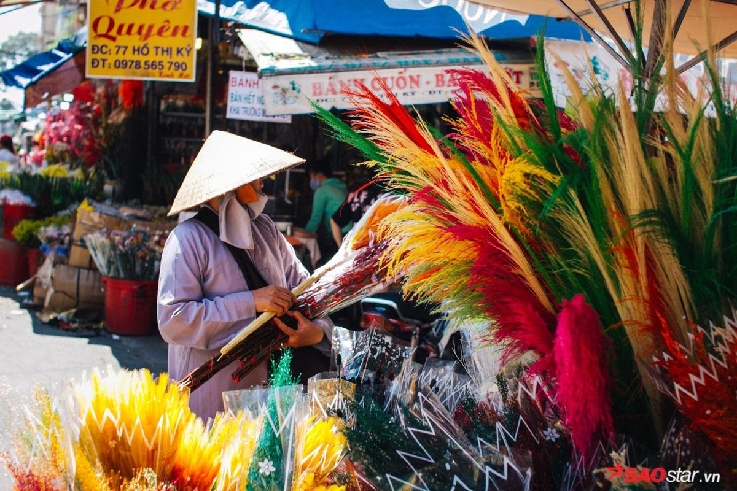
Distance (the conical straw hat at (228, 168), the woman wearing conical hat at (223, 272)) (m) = 0.32
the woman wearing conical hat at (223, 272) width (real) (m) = 0.45
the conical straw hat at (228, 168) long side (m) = 0.41
